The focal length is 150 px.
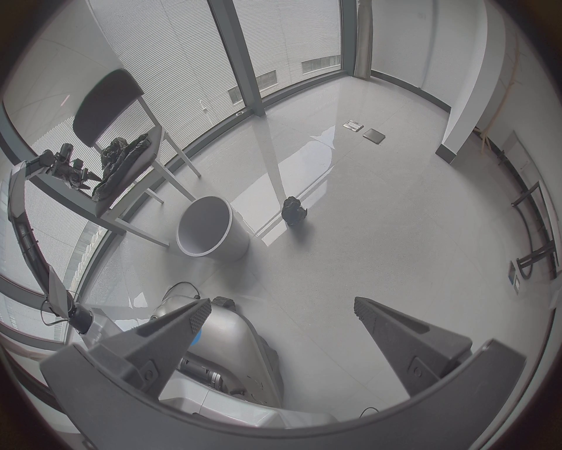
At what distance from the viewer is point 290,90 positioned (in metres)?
1.148

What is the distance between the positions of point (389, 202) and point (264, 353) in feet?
2.667

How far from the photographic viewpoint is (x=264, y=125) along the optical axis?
3.429ft

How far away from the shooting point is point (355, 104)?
1.030m

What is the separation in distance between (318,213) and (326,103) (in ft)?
3.614

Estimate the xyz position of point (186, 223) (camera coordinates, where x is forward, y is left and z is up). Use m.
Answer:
(0.526, 0.361, 0.004)

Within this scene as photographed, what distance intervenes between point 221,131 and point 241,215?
2.667 ft

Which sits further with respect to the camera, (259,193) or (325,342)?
(259,193)

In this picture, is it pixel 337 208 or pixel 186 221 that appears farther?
pixel 337 208

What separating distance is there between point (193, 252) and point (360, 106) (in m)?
1.593

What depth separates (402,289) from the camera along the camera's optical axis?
0.491m

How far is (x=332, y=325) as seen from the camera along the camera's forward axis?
1.634 feet

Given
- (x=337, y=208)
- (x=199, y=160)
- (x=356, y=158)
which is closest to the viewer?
(x=337, y=208)

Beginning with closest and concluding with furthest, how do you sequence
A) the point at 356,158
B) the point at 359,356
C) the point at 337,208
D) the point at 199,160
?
the point at 359,356 → the point at 337,208 → the point at 356,158 → the point at 199,160

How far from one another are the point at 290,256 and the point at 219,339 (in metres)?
0.406

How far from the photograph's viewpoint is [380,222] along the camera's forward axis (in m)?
0.619

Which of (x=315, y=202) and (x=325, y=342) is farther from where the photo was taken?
(x=315, y=202)

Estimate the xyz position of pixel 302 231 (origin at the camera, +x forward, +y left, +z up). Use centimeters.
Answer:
(66.6, -9.8, -3.0)

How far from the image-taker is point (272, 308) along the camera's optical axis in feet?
1.834

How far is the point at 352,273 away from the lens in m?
0.560

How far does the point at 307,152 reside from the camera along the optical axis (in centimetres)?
85.1

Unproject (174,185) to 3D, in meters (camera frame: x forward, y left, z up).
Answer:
(0.522, 0.423, 0.160)

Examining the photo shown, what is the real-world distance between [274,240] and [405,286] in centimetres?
60.2
